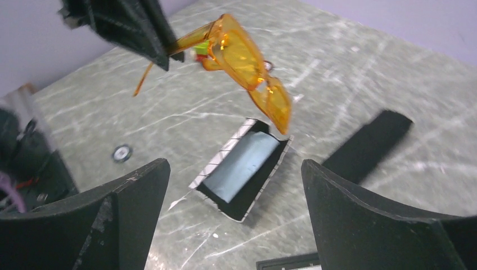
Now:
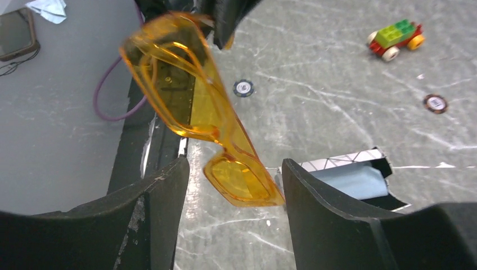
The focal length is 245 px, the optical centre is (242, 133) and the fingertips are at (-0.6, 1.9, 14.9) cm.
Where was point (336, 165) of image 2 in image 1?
[229, 150]
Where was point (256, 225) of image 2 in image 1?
[208, 246]
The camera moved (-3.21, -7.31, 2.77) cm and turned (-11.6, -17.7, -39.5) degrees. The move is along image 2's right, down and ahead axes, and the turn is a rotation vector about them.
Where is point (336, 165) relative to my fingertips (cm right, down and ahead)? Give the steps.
In image 1: (229, 150)
Lens distortion: small
Without the rotation = (229, 150) rotated by (11.6, 17.7, 39.5) degrees = (309, 117)
Shift in y = 117 − 165 = -48 px
Pixels from centre = 117 − 133 = -16 px
Depth = (focal length × move down − pixels from centre × move ahead) / shift = (245 × (-7.31) − (-16) × 2.77) / (-48) = (-1790.95 − (-44.32)) / (-48) = -1746.63 / (-48) = 36.4 cm
Right of the camera = (x − centre x) × depth / focal length = (336 − 242) × 36.4 / 245 = 14.0 cm
Down from the camera = (y − centre y) × depth / focal length = (165 − 133) × 36.4 / 245 = 4.8 cm
From the fingertips = (right, down, depth) − fingertips = (14.0, 4.8, 36.4) − (-0.6, 1.9, 14.9) = (14.6, 2.9, 21.5) cm
If I closed now, would that point be between the fingertips? no
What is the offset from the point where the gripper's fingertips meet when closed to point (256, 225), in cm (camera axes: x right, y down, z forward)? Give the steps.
In image 1: (208, 246)
Lens distortion: small
Without the rotation = (208, 246) rotated by (11.6, 17.7, 39.5) degrees = (235, 172)
Shift in y = 172 − 225 = -53 px
Pixels from centre = 172 − 133 = 39 px
Depth = (focal length × move down − pixels from centre × move ahead) / shift = (245 × (-7.31) − 39 × 2.77) / (-53) = (-1790.95 − 108.03) / (-53) = -1898.98 / (-53) = 35.8 cm
Right of the camera = (x − centre x) × depth / focal length = (256 − 242) × 35.8 / 245 = 2.0 cm
Down from the camera = (y − centre y) × depth / focal length = (225 − 133) × 35.8 / 245 = 13.4 cm
From the fingertips = (right, down, depth) − fingertips = (2.0, 13.4, 35.8) − (-0.6, 1.9, 14.9) = (2.6, 11.5, 20.9) cm
If I closed now, would that point be between the fingertips? no
